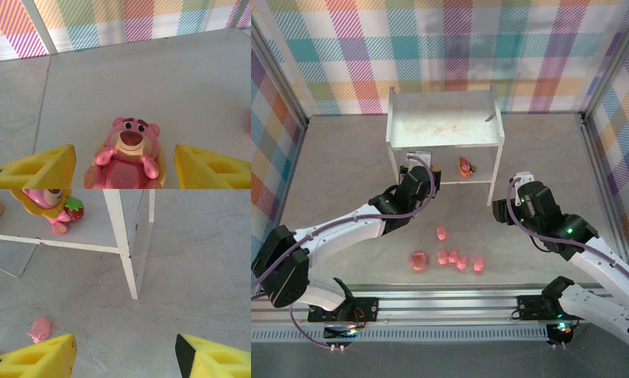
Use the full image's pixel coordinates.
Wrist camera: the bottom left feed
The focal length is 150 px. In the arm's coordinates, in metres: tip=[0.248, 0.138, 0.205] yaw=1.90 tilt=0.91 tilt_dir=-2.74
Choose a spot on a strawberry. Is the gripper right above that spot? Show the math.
Strawberry: at (75, 212)
Spot straight below the gripper: (137, 352)
Offset right in the image ≈ -0.052 m
Offset up in the image ≈ 0.129 m
Image right, in the arm's axes = (cos(yaw), sin(yaw)) = (cos(1.90), sin(1.90)) = (-0.323, 0.946)
Image up, in the arm's axes = (-sin(yaw), cos(yaw)) = (-0.946, -0.323)
Move = offset right × image right + offset up × image up = -0.052 × (-0.323, 0.946) + 0.129 × (-0.946, -0.323) = (-0.105, -0.091) m
New position = tip + move = (0.248, 0.138) + (-0.105, -0.091) = (0.143, 0.047) m
Distance to move = √((-0.105)² + (-0.091)²) = 0.139 m
Lined up (within 0.02 m)? 0.139 ≥ 0.02, so no
